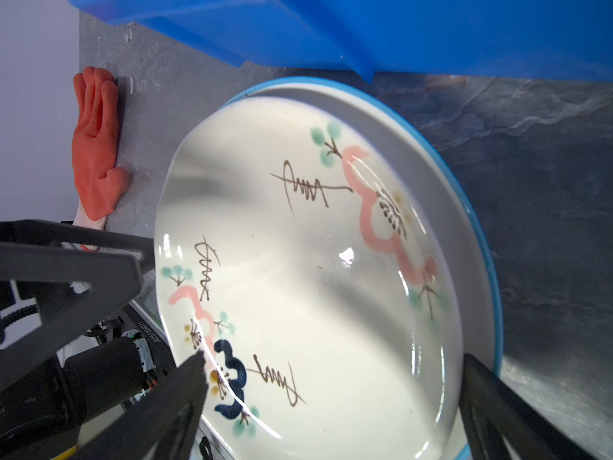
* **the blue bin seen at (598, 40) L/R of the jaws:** right
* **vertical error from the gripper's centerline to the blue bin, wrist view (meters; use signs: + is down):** -0.097
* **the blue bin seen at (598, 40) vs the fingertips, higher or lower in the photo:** higher
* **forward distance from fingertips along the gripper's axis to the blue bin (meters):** 0.020
